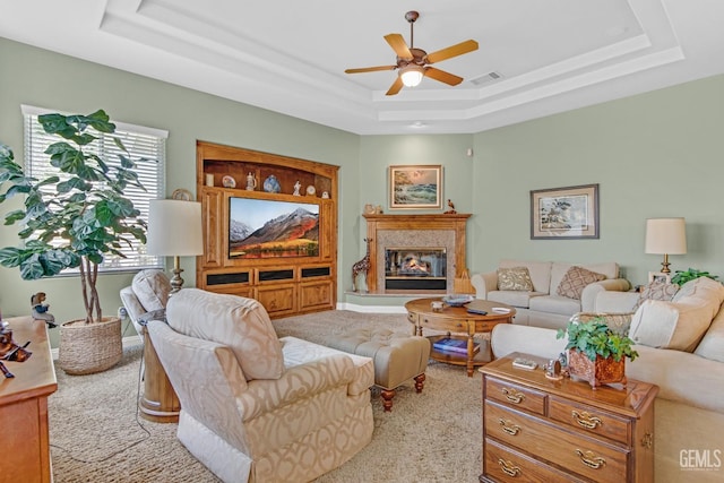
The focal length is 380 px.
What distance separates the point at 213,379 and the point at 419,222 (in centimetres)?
545

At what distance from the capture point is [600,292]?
14.7ft

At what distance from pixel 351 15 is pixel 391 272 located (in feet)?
14.2

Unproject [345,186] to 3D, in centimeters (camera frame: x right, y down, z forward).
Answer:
(-30, -100, 692)

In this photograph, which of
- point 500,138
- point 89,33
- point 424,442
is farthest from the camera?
point 500,138

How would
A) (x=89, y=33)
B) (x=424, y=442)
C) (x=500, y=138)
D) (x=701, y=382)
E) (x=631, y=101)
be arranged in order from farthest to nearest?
(x=500, y=138) > (x=631, y=101) > (x=89, y=33) > (x=424, y=442) > (x=701, y=382)

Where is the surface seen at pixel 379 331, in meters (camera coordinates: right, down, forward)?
(0.16, 0.81, 3.43)

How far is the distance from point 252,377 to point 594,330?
1587mm

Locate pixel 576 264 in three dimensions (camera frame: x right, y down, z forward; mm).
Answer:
(3218, 340, 5730)

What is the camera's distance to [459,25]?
4.06m

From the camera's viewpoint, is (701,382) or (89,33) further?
(89,33)

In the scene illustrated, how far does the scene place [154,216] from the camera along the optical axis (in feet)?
8.86

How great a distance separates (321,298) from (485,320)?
11.9ft

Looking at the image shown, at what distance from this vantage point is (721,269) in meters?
4.54

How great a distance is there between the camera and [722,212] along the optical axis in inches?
179

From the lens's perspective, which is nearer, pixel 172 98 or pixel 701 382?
pixel 701 382

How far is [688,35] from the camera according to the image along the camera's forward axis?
3617 mm

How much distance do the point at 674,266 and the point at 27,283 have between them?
744 cm

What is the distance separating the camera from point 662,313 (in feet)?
6.28

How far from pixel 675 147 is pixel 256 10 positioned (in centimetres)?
528

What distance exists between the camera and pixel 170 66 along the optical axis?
14.1 feet

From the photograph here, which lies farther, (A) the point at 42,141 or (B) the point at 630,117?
(B) the point at 630,117

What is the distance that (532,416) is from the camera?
177 cm
